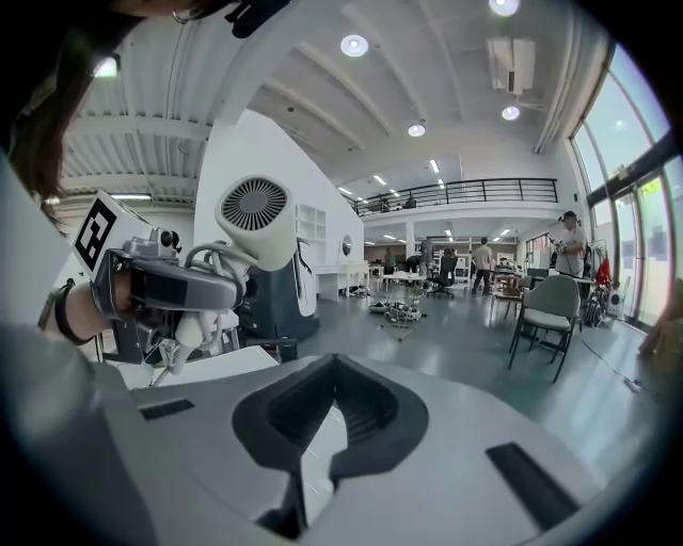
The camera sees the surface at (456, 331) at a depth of 5.4 ft.
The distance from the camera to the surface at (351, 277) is 12.8 ft.
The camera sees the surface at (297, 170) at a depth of 9.0 ft.
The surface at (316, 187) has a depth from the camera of 10.3 ft.
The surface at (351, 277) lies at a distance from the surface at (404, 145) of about 18.8 ft.
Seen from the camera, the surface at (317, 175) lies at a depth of 10.4 ft.
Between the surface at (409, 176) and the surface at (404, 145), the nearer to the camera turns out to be the surface at (404, 145).
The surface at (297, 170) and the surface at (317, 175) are 1.9 ft apart.
